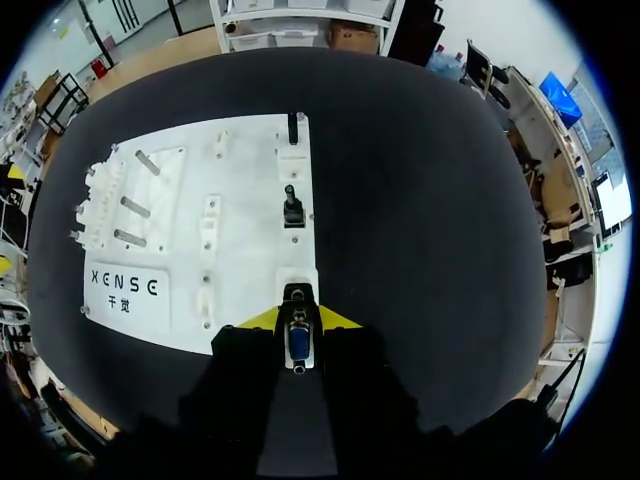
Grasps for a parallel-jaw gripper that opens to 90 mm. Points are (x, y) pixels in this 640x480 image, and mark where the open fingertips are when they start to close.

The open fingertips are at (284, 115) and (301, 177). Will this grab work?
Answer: Yes

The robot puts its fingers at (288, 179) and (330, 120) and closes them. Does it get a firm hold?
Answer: No

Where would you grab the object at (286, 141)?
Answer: [[265, 144], [321, 142]]

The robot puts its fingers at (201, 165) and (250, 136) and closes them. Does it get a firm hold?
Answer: No

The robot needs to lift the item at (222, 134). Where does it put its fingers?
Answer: [[211, 140], [237, 148]]

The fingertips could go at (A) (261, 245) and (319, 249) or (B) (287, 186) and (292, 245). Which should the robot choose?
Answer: B

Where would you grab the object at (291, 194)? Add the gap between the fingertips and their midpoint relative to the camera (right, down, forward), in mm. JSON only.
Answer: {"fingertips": [[270, 214], [317, 214]], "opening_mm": 38, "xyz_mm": [-12, -16, 172]}

